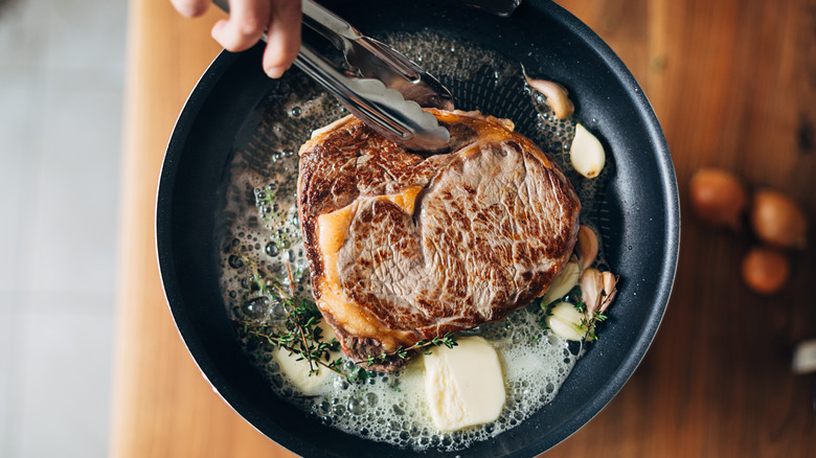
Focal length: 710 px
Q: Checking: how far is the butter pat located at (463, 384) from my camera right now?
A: The butter pat located at (463, 384) is at a depth of 38.8 cm.
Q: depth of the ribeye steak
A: The estimated depth of the ribeye steak from the camera is 36.7 cm.
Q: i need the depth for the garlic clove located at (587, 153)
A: Measured from the camera, the garlic clove located at (587, 153) is 40.1 cm away.
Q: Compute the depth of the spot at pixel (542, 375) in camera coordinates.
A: The distance from the camera to the spot at pixel (542, 375) is 39.8 cm.
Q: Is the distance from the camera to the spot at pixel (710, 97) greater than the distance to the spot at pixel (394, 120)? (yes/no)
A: yes
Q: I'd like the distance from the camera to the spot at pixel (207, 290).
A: From the lens, the spot at pixel (207, 290) is about 39.7 cm away.
